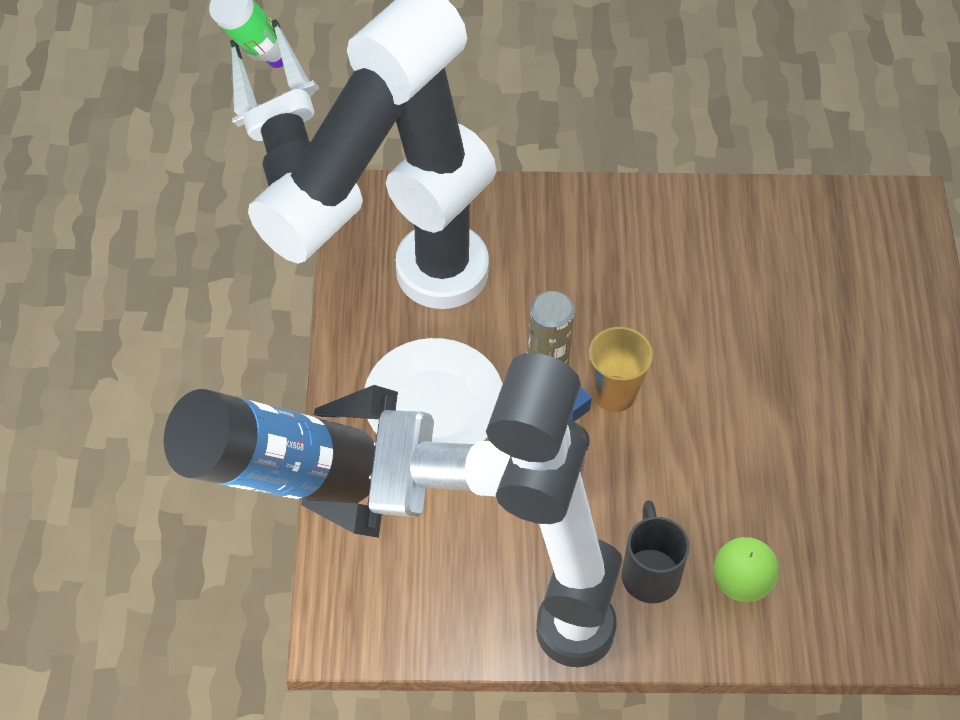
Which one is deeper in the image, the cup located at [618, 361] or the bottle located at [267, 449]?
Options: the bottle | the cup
the cup

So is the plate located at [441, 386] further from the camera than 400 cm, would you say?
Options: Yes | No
No

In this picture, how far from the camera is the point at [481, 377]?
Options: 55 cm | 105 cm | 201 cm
201 cm

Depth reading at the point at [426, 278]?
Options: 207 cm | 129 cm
207 cm

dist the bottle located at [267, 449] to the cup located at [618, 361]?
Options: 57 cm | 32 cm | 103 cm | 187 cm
57 cm

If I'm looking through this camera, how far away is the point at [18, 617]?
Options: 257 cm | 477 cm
257 cm

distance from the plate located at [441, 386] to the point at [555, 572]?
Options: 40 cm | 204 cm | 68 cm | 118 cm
40 cm

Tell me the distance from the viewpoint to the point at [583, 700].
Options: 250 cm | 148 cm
250 cm

